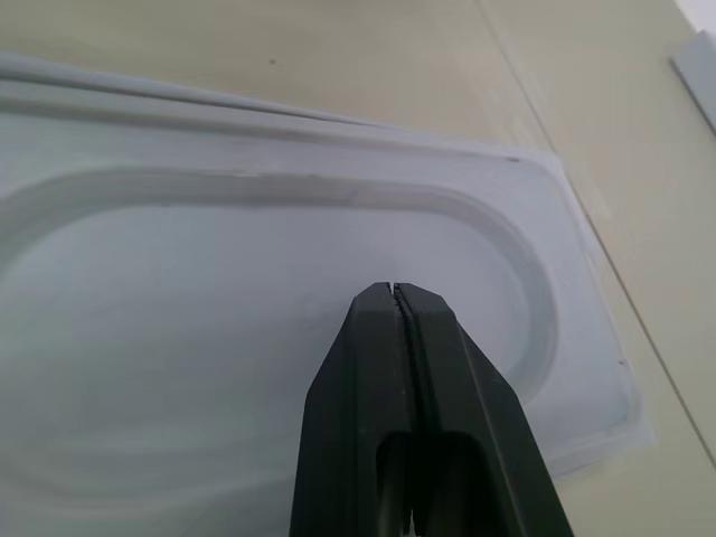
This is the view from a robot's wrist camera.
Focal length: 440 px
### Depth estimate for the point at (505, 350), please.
about 0.118 m

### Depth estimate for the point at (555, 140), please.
about 0.216 m

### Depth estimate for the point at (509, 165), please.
about 0.160 m

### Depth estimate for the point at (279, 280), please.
about 0.098 m

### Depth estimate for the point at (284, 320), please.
about 0.095 m

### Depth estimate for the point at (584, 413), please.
about 0.126 m

